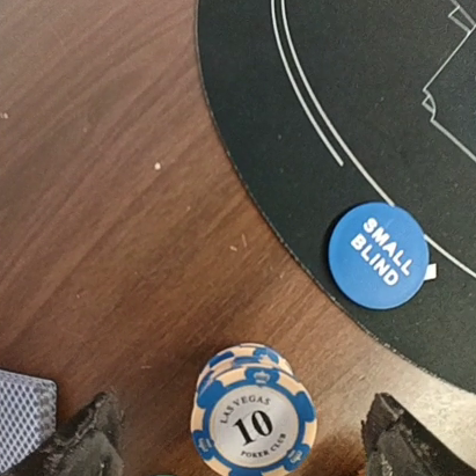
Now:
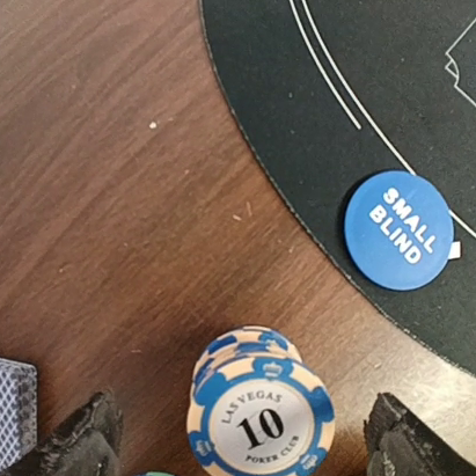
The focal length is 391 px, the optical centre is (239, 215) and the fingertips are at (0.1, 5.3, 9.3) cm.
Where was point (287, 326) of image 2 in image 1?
[279, 342]
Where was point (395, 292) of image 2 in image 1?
[376, 311]
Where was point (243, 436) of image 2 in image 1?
[238, 434]
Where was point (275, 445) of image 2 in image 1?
[265, 441]
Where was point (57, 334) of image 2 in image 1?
[74, 352]
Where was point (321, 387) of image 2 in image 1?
[303, 391]
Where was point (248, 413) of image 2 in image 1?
[242, 414]
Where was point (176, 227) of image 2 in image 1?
[180, 257]
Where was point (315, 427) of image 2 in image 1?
[299, 426]
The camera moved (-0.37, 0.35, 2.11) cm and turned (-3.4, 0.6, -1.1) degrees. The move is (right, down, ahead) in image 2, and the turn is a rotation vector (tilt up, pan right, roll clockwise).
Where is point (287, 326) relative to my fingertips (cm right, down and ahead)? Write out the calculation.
Same point in image 1: (279, 342)
Lens distortion: small
With the camera's turn undone = (279, 342) rotated by (3.4, -0.6, 1.1) degrees = (272, 317)
Disparity in x = 272 − 287 = -15 px
Pixels from centre = 272 − 239 = 33 px
Depth = (focal length × move right − pixels from centre × move ahead) / disparity = (391 × (-0.37) − 33 × 2.11) / (-15) = (-144.67 − 69.63) / (-15) = -214.3 / (-15) = 14.3 cm
Right of the camera = (x − centre x) × depth / focal length = (287 − 239) × 14.3 / 391 = 1.8 cm
Down from the camera = (y − centre y) × depth / focal length = (326 − 215) × 14.3 / 391 = 4.1 cm
From the fingertips = (right, down, depth) − fingertips = (1.8, 4.1, 14.3) − (0.1, 5.3, 9.3) = (1.7, -1.2, 5.0) cm
Between the fingers? no
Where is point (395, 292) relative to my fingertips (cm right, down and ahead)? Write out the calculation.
Same point in image 1: (376, 311)
Lens distortion: significant, but it mostly cancels in the depth
With the camera's turn undone = (376, 311) rotated by (3.4, -0.6, 1.1) degrees = (368, 289)
Disparity in x = 368 − 395 = -27 px
Pixels from centre = 368 − 239 = 129 px
Depth = (focal length × move right − pixels from centre × move ahead) / disparity = (391 × (-0.37) − 129 × 2.11) / (-27) = (-144.67 − 272.19) / (-27) = -416.86 / (-27) = 15.4 cm
Right of the camera ≈ 6.6 cm
Down from the camera ≈ 3.3 cm
From the fingertips = (right, down, depth) − fingertips = (6.6, 3.3, 15.4) − (0.1, 5.3, 9.3) = (6.5, -2.0, 6.1) cm
Between the fingers? no
